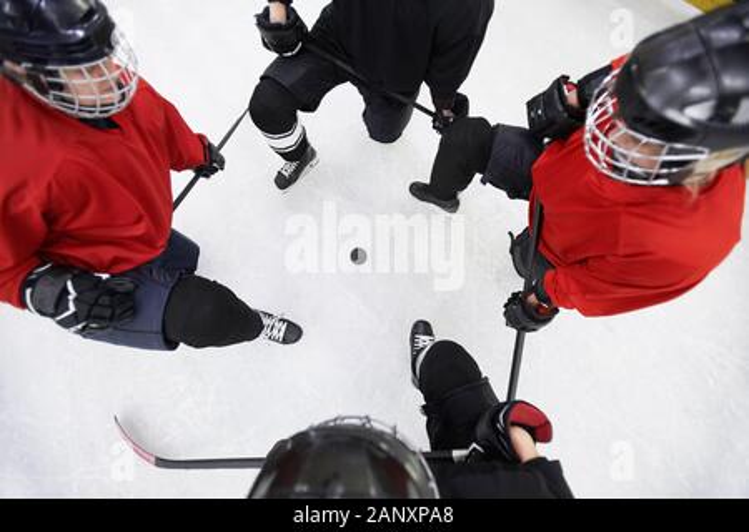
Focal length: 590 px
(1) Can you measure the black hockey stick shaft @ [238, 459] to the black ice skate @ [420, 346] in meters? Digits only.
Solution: 0.80
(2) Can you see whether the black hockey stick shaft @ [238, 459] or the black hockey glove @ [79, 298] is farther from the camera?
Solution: black hockey stick shaft
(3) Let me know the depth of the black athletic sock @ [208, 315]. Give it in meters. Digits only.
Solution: 1.93
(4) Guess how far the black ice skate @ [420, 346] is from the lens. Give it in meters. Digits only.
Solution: 2.37
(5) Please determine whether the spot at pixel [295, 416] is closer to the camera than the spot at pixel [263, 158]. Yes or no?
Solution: yes
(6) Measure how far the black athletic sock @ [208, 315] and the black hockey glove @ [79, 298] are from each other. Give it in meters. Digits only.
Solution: 0.40
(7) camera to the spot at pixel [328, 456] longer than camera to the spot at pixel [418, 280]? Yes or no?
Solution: no
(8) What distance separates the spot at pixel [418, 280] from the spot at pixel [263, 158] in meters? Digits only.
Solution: 0.93
